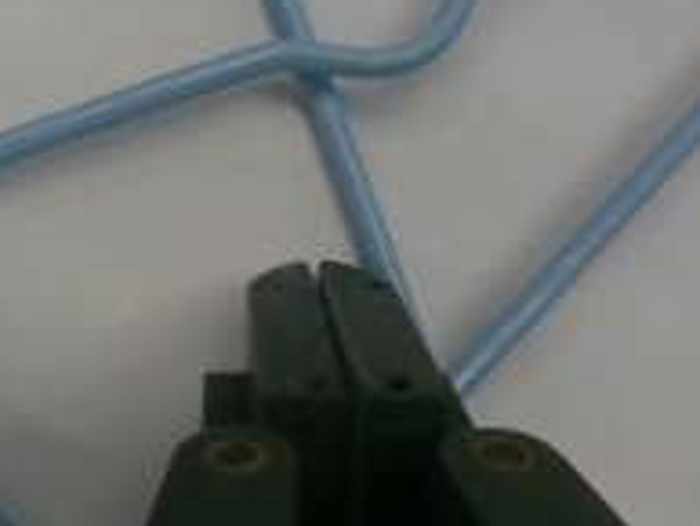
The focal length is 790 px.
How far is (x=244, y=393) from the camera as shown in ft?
0.271

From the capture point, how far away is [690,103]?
0.434ft

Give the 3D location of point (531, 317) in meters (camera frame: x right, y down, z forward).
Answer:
(0.026, 0.008, 0.118)

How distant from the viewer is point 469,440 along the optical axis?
7.1cm

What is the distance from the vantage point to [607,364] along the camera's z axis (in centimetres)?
12.1

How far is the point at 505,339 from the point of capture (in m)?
0.117

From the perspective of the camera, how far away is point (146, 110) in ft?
0.371

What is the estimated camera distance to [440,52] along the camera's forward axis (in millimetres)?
123

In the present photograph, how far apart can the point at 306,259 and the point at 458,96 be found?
0.114 feet

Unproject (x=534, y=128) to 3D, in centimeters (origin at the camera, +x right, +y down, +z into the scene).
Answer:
(2.7, -2.0, 12.6)

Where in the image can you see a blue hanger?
(346, 165)

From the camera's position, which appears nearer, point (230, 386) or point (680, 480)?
point (230, 386)

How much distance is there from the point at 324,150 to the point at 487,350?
0.037m

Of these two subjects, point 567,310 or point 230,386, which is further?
point 567,310

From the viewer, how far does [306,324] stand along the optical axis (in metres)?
0.084

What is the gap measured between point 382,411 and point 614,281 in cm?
6.4

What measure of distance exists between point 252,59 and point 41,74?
0.101ft
